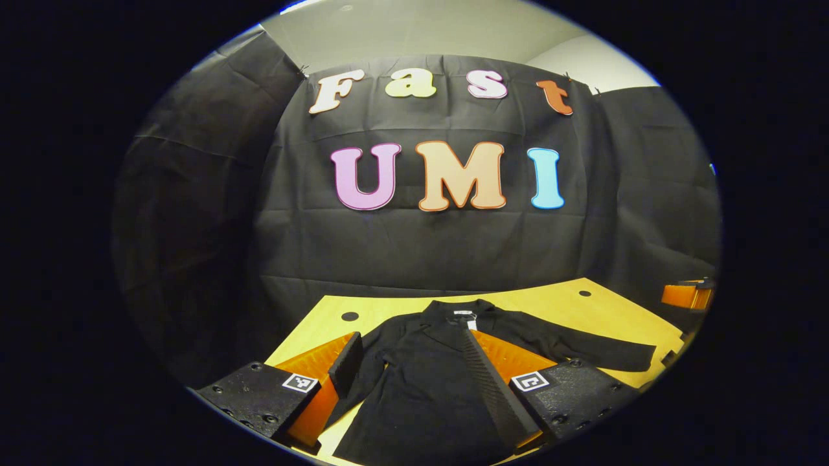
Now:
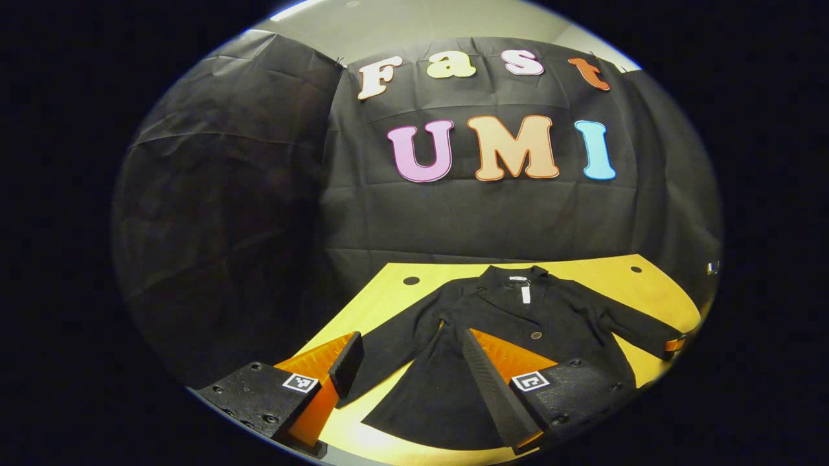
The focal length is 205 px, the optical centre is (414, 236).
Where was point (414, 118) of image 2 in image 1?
[361, 139]
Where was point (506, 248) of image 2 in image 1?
[448, 279]
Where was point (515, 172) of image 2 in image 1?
[460, 202]
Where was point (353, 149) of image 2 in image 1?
[294, 168]
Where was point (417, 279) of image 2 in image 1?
[356, 315]
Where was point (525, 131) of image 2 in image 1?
[475, 159]
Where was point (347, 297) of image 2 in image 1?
[285, 330]
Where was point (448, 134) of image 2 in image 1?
[394, 160]
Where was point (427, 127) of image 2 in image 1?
[373, 150]
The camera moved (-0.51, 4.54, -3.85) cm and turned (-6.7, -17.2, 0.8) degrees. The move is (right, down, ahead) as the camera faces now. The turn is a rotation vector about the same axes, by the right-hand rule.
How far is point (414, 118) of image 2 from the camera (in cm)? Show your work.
Same point in image 1: (361, 139)
Lens distortion: too large to triangulate
Estimated depth ≈ 75.5 cm
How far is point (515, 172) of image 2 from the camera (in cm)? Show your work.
Same point in image 1: (460, 202)
Lens distortion: too large to triangulate
Estimated depth ≈ 66.8 cm
